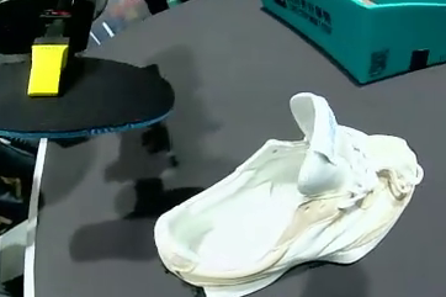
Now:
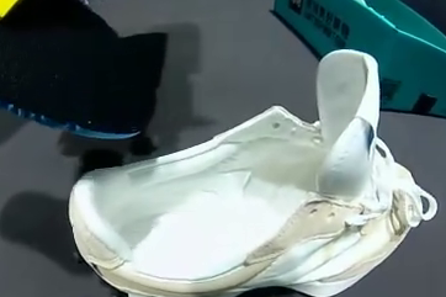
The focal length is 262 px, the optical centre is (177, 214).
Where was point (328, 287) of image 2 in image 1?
[352, 253]
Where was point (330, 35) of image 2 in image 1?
[317, 22]
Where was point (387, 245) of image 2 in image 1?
[392, 211]
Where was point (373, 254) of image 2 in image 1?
[380, 221]
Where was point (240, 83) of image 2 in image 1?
[253, 95]
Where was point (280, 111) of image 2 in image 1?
[273, 143]
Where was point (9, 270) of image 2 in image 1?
[106, 293]
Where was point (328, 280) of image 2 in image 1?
[347, 248]
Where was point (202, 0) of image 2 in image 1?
[198, 16]
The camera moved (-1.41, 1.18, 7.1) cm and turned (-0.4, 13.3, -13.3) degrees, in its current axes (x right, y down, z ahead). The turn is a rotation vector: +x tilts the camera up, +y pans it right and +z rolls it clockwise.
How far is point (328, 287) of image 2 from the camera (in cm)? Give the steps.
Same point in image 1: (352, 253)
Lens distortion: too large to triangulate
Depth ≈ 17.3 cm
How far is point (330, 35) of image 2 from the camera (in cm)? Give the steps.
Same point in image 1: (317, 22)
Lens distortion: too large to triangulate
Depth ≈ 28.8 cm
